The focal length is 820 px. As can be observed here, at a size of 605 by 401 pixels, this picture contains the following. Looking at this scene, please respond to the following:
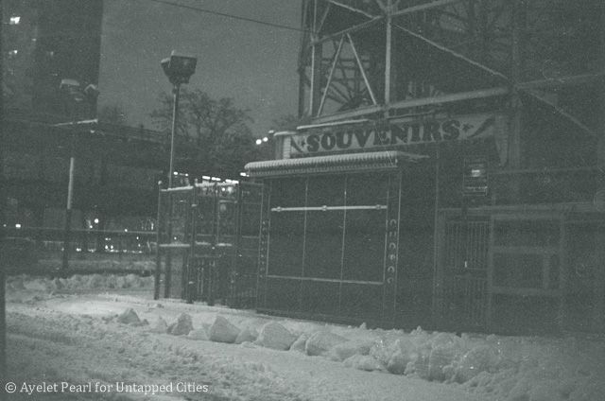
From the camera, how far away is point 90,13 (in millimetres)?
39031

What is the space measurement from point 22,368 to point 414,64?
17189 mm

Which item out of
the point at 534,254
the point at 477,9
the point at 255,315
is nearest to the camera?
the point at 534,254

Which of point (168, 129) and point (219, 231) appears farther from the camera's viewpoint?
point (168, 129)

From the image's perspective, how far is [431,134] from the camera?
17781mm

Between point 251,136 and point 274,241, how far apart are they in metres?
40.9

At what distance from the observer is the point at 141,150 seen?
54188mm

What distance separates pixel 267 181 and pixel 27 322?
622 centimetres

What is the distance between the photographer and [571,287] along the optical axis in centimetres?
1320

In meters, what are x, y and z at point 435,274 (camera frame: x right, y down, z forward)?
(2.36, 1.32, 14.54)

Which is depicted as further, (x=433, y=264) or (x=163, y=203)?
(x=163, y=203)

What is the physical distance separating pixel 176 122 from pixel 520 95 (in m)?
8.86

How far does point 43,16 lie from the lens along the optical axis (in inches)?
1544

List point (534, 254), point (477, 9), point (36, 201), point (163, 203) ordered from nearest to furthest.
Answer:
point (534, 254) → point (163, 203) → point (477, 9) → point (36, 201)

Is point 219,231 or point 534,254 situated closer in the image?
point 534,254

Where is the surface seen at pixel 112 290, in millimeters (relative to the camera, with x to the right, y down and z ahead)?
(-5274, 2512, 22766)

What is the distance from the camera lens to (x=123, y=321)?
14023mm

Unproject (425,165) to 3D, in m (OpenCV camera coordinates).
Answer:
(2.22, -0.64, 14.74)

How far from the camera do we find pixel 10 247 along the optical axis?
1272 inches

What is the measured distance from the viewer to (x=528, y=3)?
66.3 feet

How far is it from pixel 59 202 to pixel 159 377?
49951mm

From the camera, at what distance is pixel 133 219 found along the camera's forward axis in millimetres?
72312

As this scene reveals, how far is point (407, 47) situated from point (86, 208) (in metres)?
39.4
